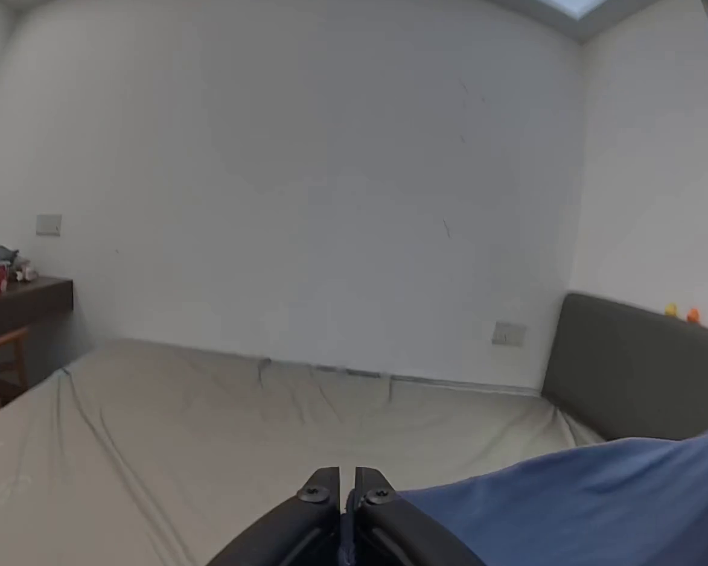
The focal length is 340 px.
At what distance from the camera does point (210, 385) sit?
102.7cm

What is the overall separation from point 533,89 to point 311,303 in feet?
4.628

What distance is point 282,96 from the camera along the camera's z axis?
1240mm

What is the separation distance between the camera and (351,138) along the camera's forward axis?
1.283 m

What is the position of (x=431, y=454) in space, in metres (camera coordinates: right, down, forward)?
(0.216, 0.461, 0.842)

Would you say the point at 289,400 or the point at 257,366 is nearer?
the point at 289,400

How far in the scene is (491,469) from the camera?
0.786 m

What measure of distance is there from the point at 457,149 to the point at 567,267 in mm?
734

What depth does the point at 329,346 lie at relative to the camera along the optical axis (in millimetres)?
1364

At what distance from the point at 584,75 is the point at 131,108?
214.2 cm

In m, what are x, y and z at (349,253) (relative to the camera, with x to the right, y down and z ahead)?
(-0.018, -0.114, 1.332)

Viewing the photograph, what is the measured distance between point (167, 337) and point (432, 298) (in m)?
1.122

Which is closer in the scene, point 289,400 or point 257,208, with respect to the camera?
point 289,400

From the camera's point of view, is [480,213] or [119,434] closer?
[119,434]

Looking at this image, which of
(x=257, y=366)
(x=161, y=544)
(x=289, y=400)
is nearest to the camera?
(x=161, y=544)

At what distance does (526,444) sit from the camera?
3.042 ft

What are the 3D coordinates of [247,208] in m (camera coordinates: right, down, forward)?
(-0.408, -0.295, 1.279)

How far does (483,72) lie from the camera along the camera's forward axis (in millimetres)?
1287

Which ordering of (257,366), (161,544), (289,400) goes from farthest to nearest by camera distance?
(257,366)
(289,400)
(161,544)

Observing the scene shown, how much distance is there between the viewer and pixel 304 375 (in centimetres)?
125.1

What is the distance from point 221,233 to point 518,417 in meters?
1.340

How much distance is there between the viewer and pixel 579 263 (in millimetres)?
1381

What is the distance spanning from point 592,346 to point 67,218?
7.606ft
